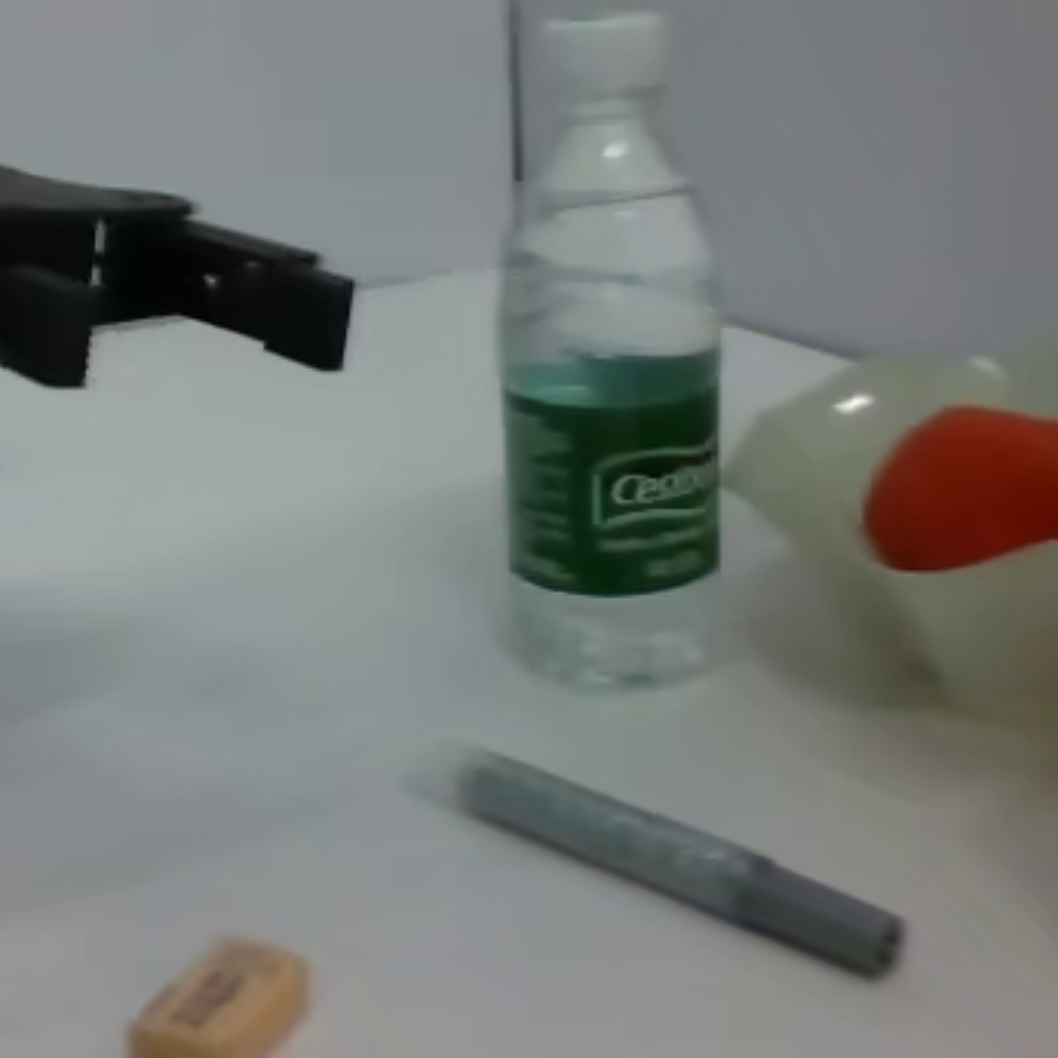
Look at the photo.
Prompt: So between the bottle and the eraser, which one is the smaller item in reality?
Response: The eraser

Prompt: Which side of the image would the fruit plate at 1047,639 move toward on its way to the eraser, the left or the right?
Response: Left

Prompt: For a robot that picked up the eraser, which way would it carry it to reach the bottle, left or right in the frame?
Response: Right

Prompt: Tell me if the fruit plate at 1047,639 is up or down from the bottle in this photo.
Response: Down

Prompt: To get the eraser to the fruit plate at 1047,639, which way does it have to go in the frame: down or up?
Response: Up

